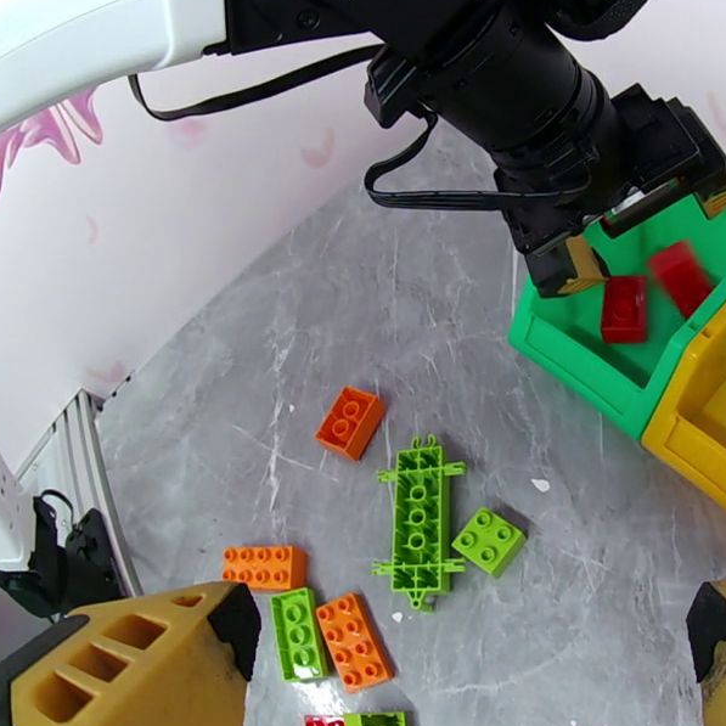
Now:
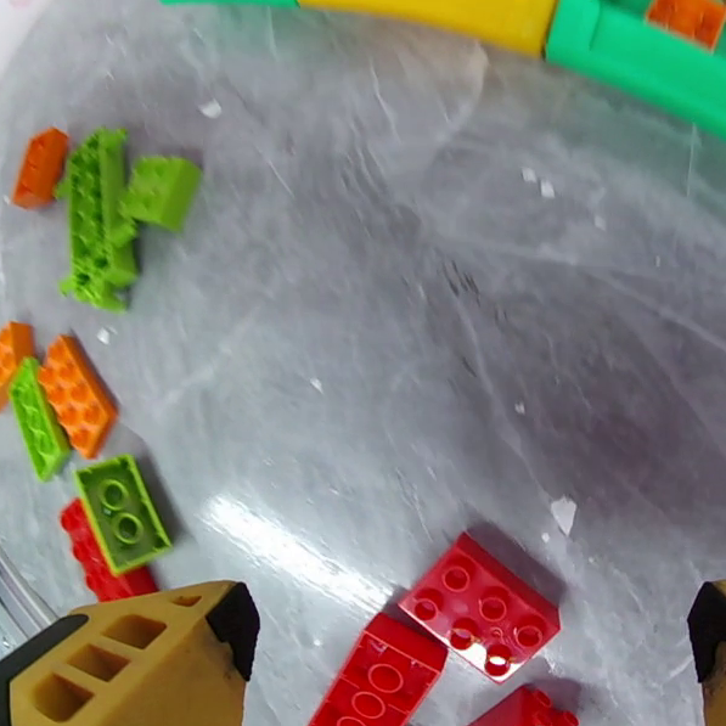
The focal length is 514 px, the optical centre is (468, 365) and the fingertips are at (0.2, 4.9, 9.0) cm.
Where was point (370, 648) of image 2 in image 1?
out of view
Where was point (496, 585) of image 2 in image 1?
out of view
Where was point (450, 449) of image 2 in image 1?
out of view
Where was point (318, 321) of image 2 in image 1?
[588, 687]
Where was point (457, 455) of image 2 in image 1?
out of view
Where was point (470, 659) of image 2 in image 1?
out of view
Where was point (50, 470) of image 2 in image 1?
[301, 678]
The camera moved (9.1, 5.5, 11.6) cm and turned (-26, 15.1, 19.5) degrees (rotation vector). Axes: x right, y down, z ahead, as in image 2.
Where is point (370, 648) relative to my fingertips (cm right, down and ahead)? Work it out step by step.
Same point in image 1: out of view, so can't triangulate
Estimated depth ≈ 16.0 cm
Right of the camera ≈ -3.5 cm
Down from the camera ≈ 10.1 cm
Offset = (right, down, depth) - fingertips = (-3.5, 10.1, 16.0) - (0.2, 4.9, 9.0) = (-3.7, 5.2, 7.0) cm
If I closed now, would that point be between the fingertips? no
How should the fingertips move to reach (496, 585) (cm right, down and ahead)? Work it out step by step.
Same point in image 1: out of view, so can't triangulate
Estimated depth ≈ 15.7 cm
Right of the camera ≈ 0.9 cm
Down from the camera ≈ 7.2 cm
Offset = (right, down, depth) - fingertips = (0.9, 7.2, 15.7) - (0.2, 4.9, 9.0) = (0.7, 2.3, 6.7) cm
If I closed now, would that point be between the fingertips? no
